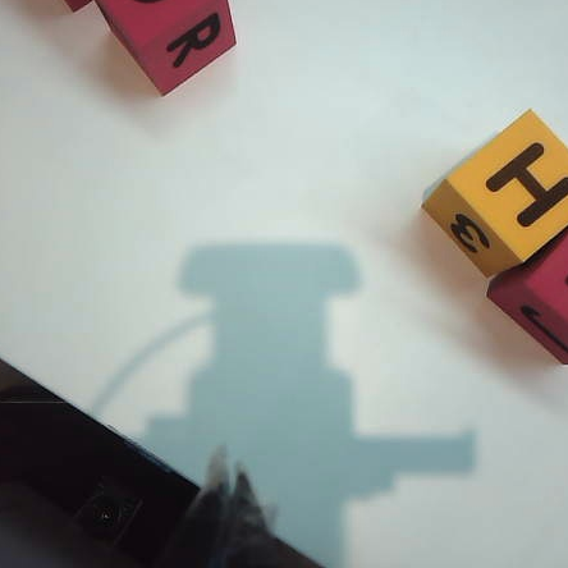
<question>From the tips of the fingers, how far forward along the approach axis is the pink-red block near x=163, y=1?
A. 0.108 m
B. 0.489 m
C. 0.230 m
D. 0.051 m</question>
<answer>C</answer>
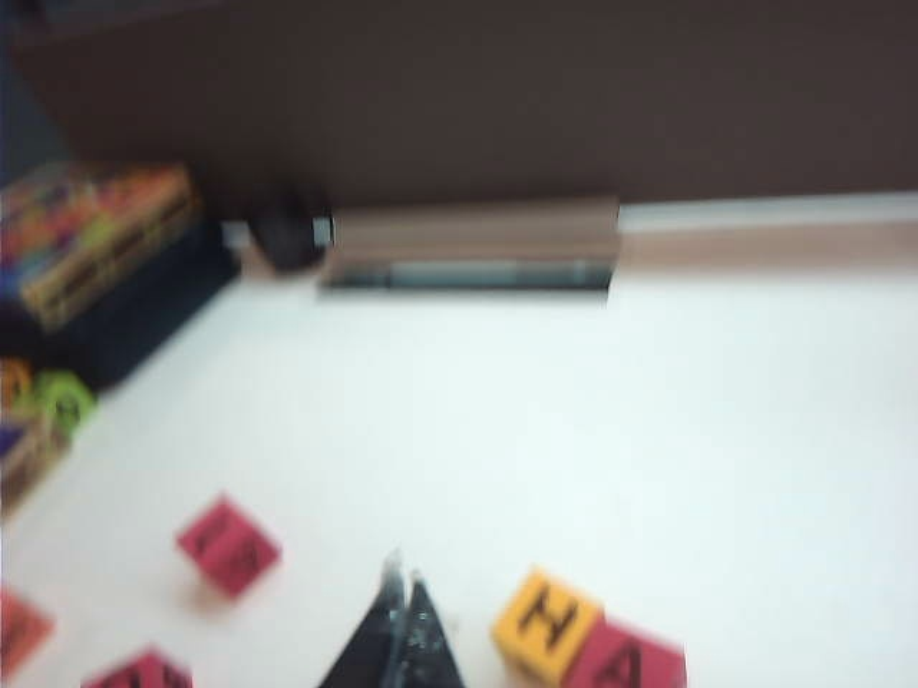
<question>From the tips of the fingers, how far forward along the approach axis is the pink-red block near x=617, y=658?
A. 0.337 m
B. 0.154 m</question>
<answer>B</answer>
